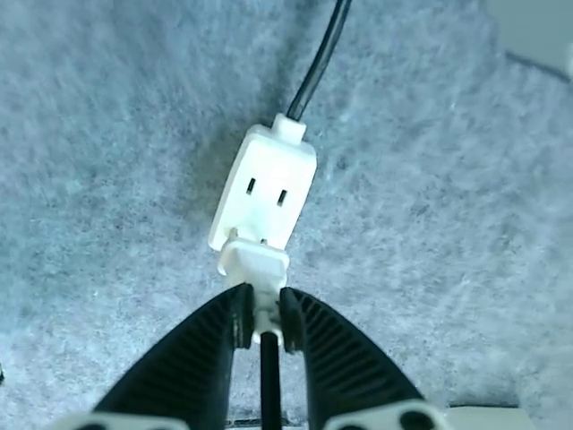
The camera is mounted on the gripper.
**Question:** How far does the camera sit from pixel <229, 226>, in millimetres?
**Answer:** 148

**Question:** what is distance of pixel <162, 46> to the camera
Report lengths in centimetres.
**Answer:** 14.0

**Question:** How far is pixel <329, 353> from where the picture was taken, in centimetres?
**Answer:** 9.4

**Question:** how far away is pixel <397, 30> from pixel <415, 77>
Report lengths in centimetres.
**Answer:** 1.7

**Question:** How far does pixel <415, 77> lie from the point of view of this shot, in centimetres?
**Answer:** 14.5

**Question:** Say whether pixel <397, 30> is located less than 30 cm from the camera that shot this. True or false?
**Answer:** True.

